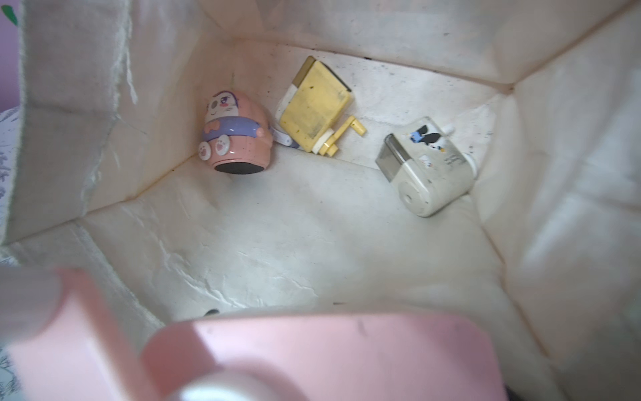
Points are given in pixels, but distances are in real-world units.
Euclidean distance point (404, 16) to point (325, 135): 129 millimetres
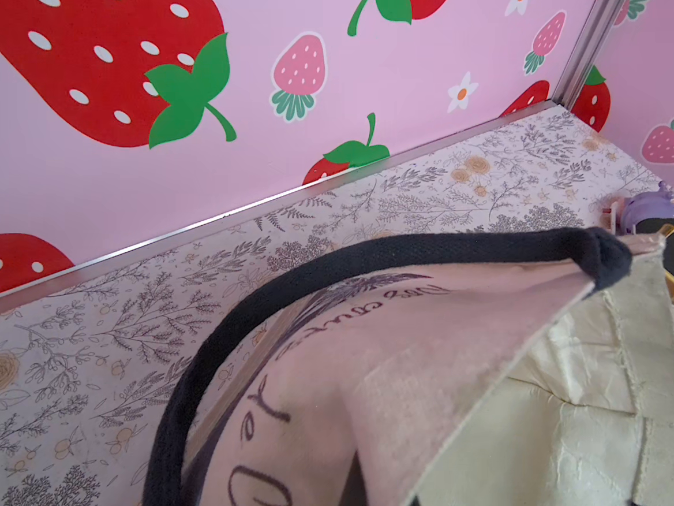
Euclidean distance point (85, 324) to point (494, 135): 591 millimetres
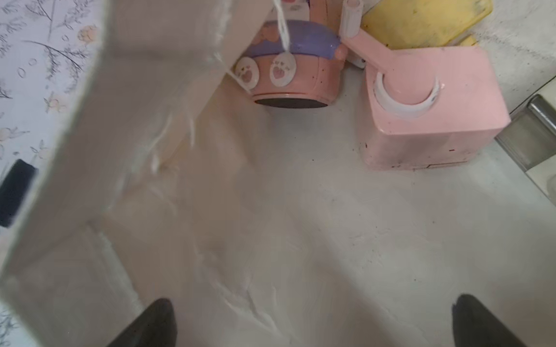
Euclidean distance point (11, 120) to point (446, 5): 323 millimetres
